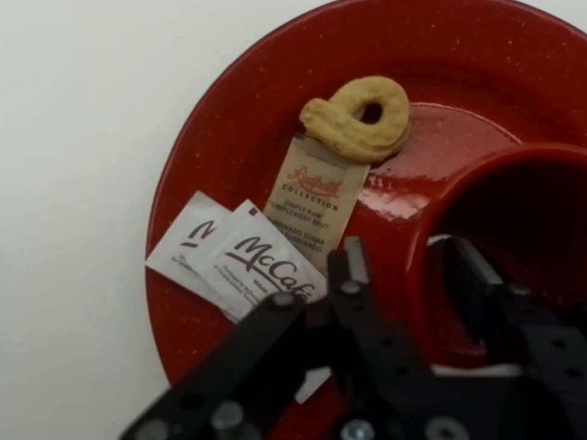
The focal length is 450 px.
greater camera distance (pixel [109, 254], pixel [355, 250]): Pixel [109, 254]
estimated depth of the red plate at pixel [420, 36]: 220 millimeters
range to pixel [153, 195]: 218 millimeters
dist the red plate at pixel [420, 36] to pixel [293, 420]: 198 millimeters
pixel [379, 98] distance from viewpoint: 218 millimeters
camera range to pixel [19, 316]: 239 millimeters
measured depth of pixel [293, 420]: 216 millimeters
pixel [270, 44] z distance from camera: 221 millimeters
